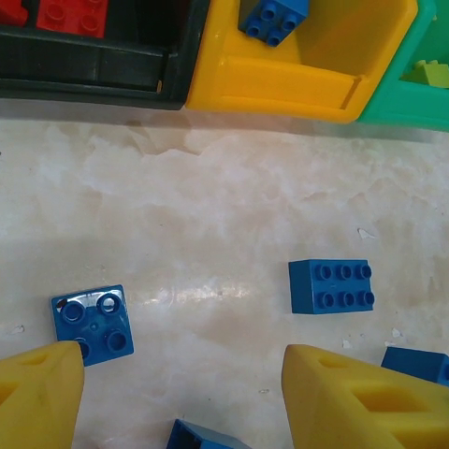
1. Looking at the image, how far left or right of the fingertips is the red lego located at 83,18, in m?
left by 0.049
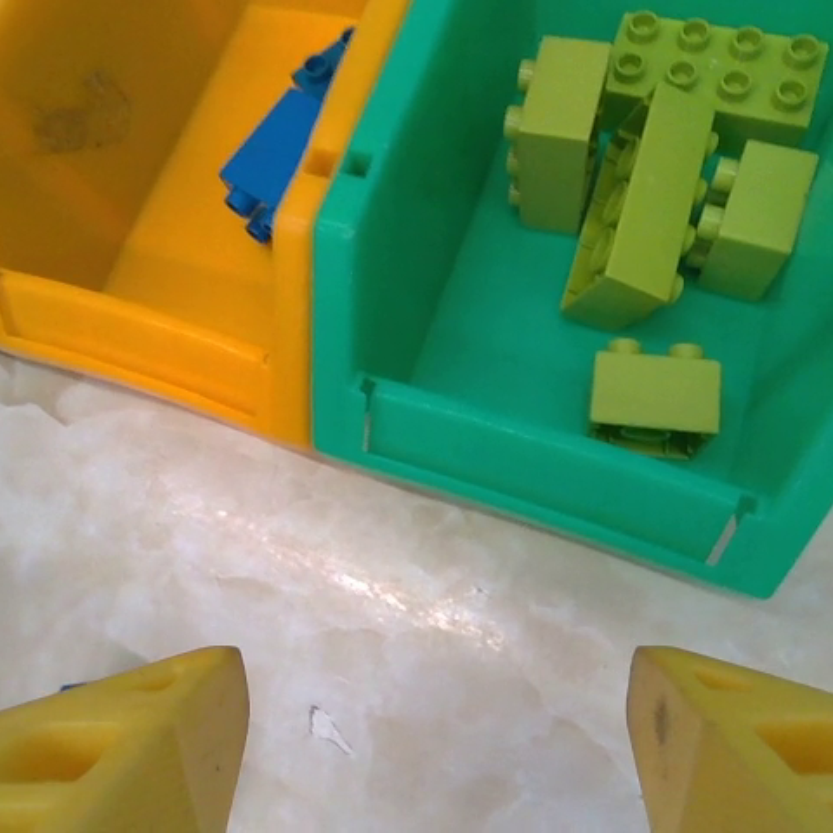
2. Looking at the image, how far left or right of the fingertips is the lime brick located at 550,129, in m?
right by 0.031
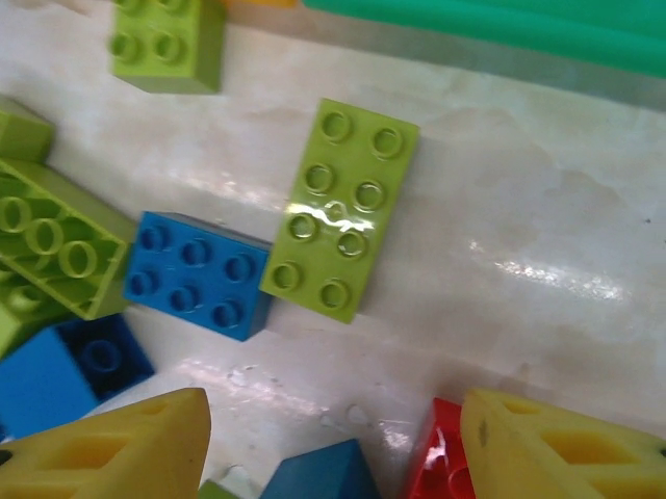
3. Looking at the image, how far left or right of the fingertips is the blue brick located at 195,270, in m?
left by 0.046
